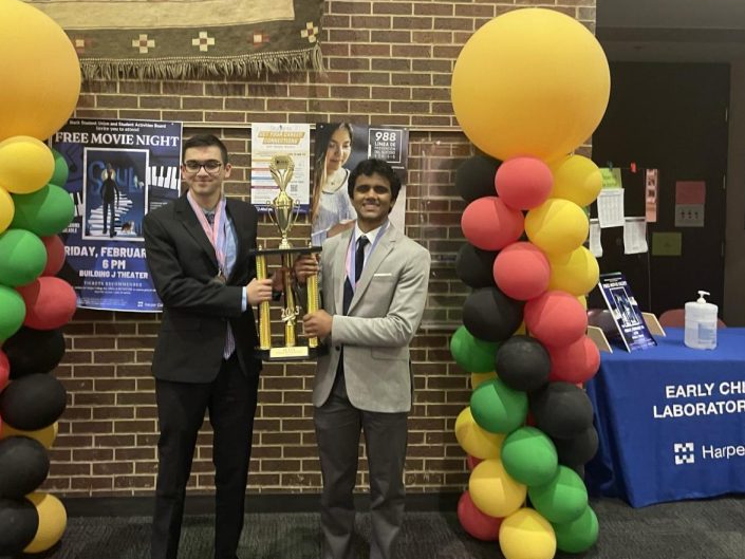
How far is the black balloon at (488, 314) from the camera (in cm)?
222.1
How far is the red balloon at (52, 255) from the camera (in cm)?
227.7
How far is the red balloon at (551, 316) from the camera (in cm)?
217.0
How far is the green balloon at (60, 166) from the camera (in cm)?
225.6
